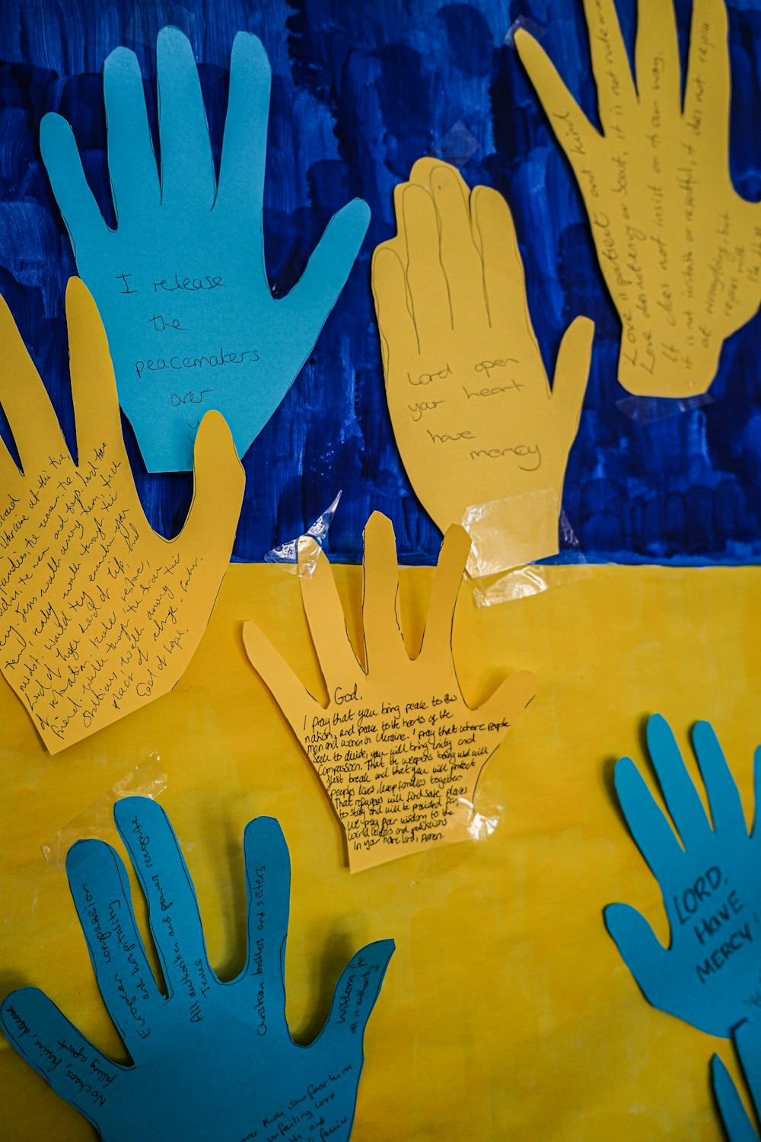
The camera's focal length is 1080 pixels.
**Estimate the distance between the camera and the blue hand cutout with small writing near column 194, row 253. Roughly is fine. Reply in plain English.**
48 cm from the camera.

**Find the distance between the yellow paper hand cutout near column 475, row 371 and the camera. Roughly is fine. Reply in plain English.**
Somewhere near 51 cm.

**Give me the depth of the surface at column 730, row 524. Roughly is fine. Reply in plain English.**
Approximately 54 cm.

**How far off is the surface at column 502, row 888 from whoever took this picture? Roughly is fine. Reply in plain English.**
The camera is 51 cm from the surface at column 502, row 888.

